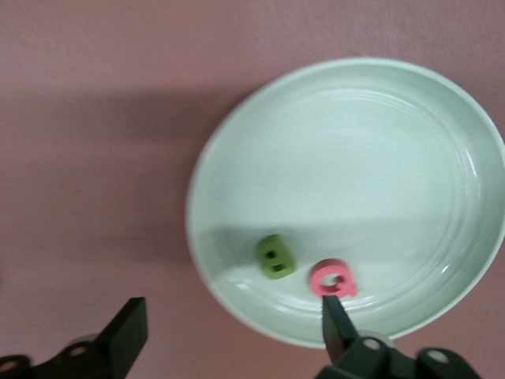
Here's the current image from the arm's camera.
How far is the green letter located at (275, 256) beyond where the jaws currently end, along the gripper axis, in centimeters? 5.4 cm
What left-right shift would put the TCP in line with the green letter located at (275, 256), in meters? right 0.027 m
